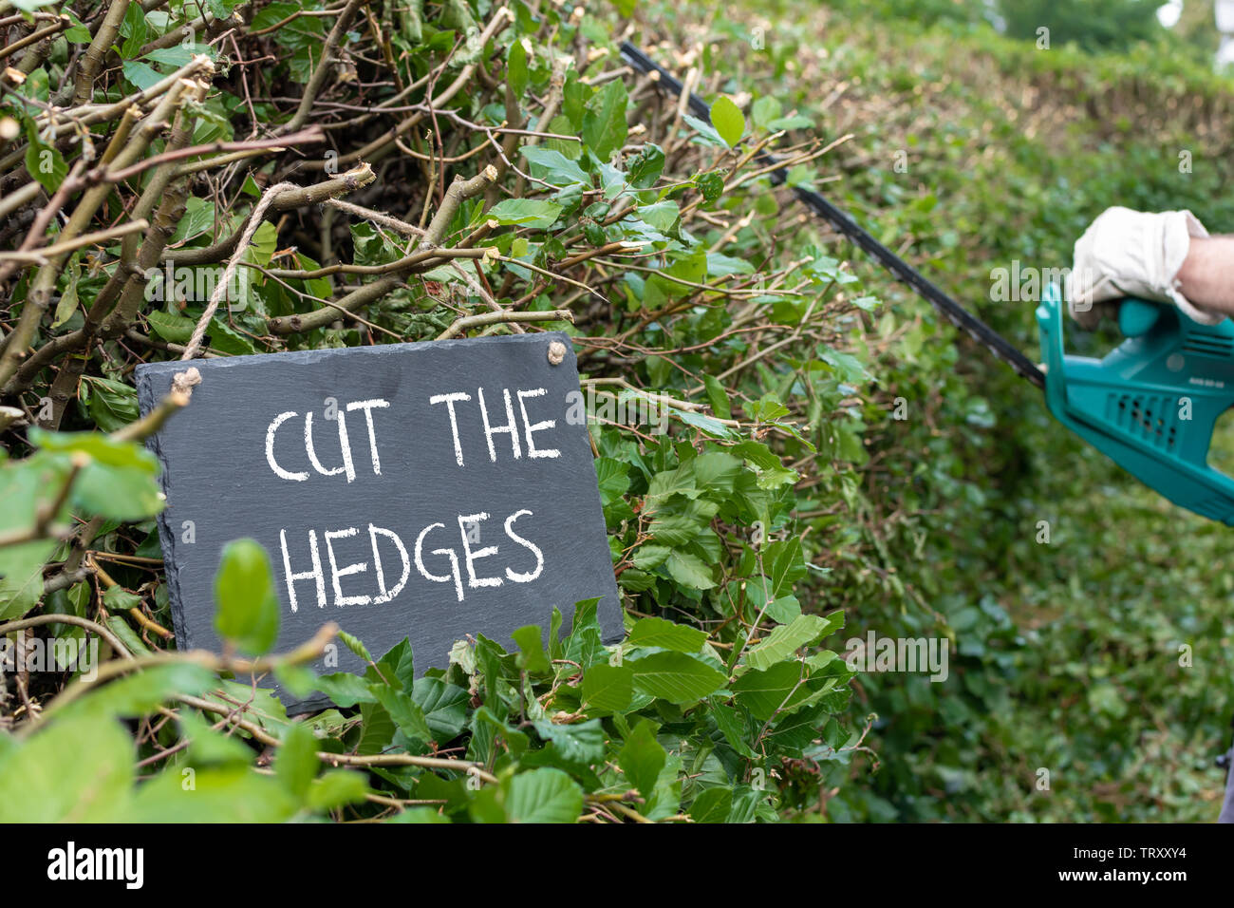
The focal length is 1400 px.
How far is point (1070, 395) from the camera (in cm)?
136.2
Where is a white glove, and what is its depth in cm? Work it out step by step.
Pixel: (1133, 262)
Endpoints: (1066, 286), (1207, 235)
Size in the image = √((1207 − 1066)² + (286 − 235)²) = 150 px
Real size ≈ 13.3 cm
Depth = focal length × real size / size in the image = 1400 × 13.3 / 150 = 124.1 cm
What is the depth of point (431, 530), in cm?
81.4
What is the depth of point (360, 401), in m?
0.807
